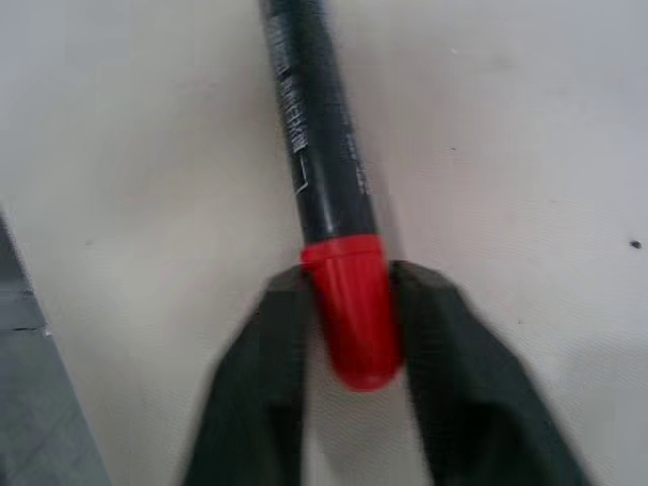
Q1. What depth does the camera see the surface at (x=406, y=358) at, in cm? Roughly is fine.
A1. 8 centimetres.

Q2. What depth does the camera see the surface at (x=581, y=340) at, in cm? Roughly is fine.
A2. 9 centimetres.

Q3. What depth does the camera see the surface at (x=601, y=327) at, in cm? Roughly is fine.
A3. 9 centimetres.

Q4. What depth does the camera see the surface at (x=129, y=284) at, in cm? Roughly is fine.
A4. 11 centimetres.

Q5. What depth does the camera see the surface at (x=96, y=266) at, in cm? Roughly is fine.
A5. 11 centimetres.

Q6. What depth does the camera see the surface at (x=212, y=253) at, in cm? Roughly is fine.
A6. 11 centimetres.

